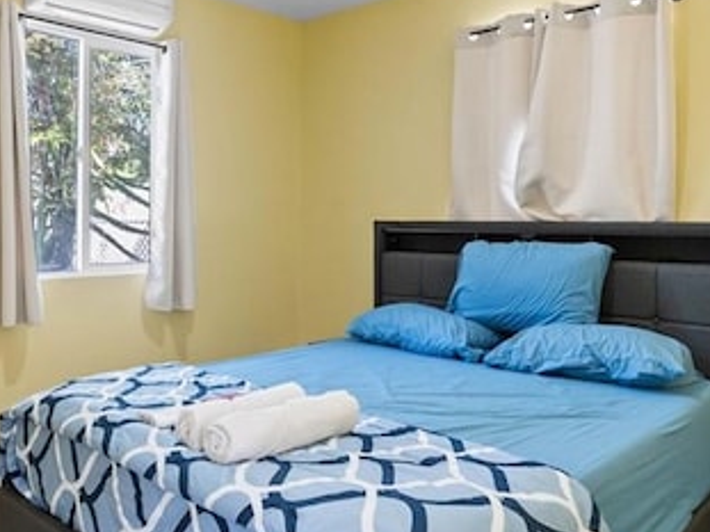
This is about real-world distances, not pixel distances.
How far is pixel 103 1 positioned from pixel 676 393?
289 centimetres

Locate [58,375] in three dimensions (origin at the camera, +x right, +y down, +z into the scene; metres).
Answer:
(-1.47, 0.54, 3.21)

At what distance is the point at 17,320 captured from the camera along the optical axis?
9.56 ft

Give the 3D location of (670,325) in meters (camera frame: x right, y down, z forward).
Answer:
(1.24, 0.23, 3.06)

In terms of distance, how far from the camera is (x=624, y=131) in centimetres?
322

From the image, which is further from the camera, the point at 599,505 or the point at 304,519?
the point at 599,505

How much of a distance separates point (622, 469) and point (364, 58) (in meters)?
2.95

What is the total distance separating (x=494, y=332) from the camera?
126 inches

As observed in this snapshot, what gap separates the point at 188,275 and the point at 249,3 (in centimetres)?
172

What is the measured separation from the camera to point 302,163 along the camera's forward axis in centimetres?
454

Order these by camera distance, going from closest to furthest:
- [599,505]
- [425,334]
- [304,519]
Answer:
1. [304,519]
2. [599,505]
3. [425,334]

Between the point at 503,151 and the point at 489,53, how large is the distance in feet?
1.68

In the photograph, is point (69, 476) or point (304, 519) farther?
point (69, 476)

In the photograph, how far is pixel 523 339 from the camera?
9.33 feet

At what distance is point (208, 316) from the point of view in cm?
398

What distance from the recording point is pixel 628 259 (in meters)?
3.25

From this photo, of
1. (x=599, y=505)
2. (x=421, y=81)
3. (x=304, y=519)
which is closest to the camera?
(x=304, y=519)

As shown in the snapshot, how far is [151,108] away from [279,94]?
101 centimetres

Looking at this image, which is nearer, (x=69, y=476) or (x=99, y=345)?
(x=69, y=476)

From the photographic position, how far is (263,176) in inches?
169

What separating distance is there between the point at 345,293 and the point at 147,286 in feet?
4.18

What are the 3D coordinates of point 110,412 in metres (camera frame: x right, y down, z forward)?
(-0.71, 0.42, 1.90)

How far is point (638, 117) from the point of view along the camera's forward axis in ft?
10.5
